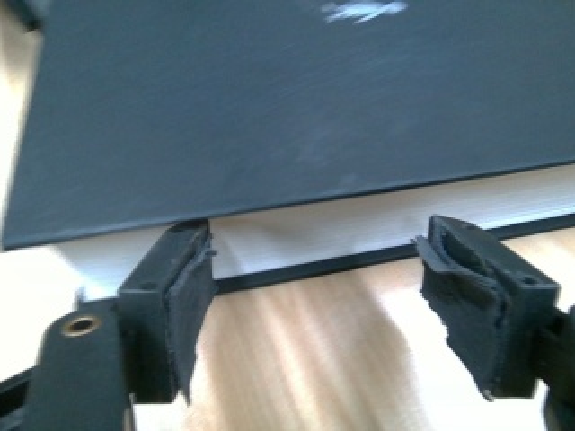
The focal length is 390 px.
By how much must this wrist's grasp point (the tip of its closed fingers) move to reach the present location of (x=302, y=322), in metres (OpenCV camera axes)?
(-0.004, 0.026, 0.006)

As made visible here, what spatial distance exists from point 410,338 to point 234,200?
7.1cm

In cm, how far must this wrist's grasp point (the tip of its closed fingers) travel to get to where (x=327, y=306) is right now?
2.4

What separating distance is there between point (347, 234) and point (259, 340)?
40mm

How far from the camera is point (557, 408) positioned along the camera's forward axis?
6.3 cm

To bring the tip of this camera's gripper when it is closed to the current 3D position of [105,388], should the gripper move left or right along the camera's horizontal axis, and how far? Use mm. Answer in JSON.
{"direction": "left", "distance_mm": 33}

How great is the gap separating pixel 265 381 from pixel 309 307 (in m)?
0.025

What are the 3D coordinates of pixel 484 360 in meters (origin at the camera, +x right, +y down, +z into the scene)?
(0.038, 0.028, 0.074)

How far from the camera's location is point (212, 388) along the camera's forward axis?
0.352ft

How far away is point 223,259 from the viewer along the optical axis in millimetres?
107

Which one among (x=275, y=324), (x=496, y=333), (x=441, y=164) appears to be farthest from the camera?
(x=275, y=324)

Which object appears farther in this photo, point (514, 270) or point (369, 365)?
point (369, 365)

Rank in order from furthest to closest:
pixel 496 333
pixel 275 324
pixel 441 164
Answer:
pixel 275 324, pixel 441 164, pixel 496 333

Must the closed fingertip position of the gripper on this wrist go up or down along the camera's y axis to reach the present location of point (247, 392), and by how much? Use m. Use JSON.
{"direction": "down", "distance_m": 0.042}

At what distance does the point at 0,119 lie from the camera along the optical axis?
0.159 metres

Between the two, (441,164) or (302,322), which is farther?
(302,322)

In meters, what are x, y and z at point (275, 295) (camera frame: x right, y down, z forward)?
(-0.004, 0.025, 0.122)

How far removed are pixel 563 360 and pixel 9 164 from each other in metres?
0.177

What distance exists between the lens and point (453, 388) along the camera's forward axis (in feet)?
0.359

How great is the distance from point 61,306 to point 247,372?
0.196ft

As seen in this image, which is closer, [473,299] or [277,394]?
[473,299]

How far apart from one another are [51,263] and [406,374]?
115mm

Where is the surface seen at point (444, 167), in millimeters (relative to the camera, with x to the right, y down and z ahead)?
(39, -12, 97)

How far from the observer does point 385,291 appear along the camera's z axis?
0.124 meters

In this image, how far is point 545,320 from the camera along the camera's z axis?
0.223ft

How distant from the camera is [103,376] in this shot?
0.053 meters

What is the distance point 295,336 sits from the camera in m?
0.116
